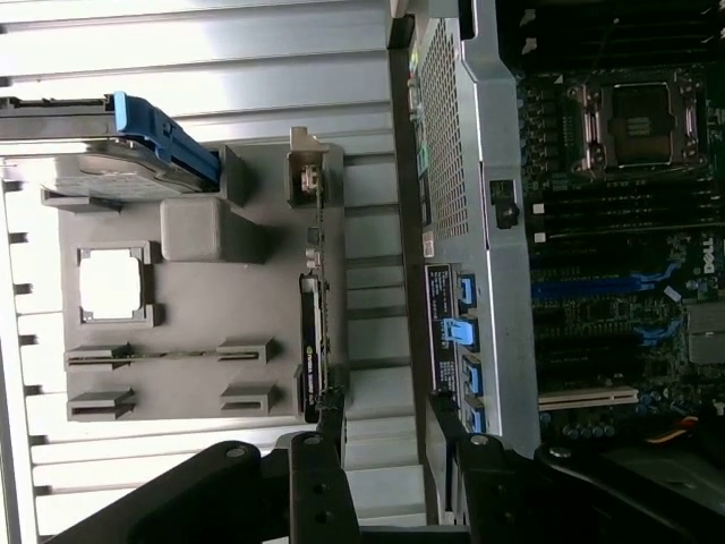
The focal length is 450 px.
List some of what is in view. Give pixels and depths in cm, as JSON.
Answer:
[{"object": "grey holder", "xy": [182, 307], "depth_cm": 34.2}, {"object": "gpu", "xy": [308, 341], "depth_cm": 26.9}]

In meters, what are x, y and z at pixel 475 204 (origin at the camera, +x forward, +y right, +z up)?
(0.191, 0.049, 0.031)

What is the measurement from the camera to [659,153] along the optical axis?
0.33 meters

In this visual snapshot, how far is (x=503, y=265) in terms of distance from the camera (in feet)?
0.59

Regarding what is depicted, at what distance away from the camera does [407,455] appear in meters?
0.35

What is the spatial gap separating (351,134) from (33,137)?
0.691 feet

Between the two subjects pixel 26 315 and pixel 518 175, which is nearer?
pixel 518 175

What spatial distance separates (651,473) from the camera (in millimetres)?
294

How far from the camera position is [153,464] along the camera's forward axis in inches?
13.85

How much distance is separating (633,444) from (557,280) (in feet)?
0.44

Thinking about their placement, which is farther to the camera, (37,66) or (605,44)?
(37,66)

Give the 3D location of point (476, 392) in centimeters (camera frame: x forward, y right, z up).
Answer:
(20.3, 5.2, -5.2)

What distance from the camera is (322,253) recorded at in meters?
0.27

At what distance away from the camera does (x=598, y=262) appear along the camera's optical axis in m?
0.33

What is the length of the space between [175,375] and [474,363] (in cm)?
24.1

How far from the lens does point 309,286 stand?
0.27 metres

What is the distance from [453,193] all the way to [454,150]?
0.02 metres
